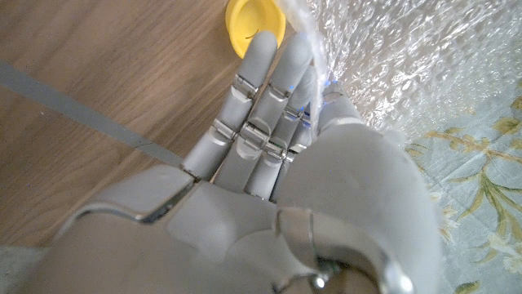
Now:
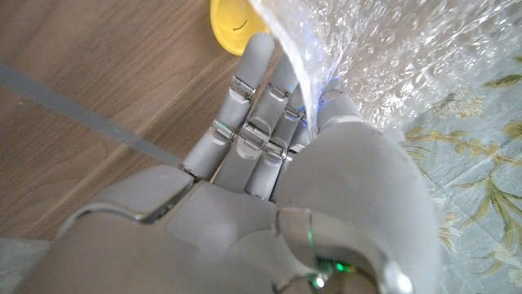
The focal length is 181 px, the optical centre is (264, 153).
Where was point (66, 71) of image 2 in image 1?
[87, 81]
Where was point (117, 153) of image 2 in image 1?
[131, 158]
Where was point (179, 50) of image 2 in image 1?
[195, 58]
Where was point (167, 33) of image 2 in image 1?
[184, 43]
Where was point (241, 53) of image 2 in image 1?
hidden
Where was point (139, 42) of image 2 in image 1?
[157, 51]
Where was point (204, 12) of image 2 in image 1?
[220, 23]
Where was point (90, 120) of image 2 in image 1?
[106, 127]
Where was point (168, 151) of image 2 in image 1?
[179, 155]
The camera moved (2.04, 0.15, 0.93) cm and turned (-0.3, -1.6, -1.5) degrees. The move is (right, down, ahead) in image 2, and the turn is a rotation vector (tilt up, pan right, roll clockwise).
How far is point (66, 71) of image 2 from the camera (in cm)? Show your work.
Same point in image 1: (87, 81)
Lens distortion: small, but non-square pixels can throw off triangulation
Depth: about 16.2 cm
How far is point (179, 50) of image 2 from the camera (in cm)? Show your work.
Same point in image 1: (195, 58)
Lens distortion: small, but non-square pixels can throw off triangulation
Depth: about 18.5 cm
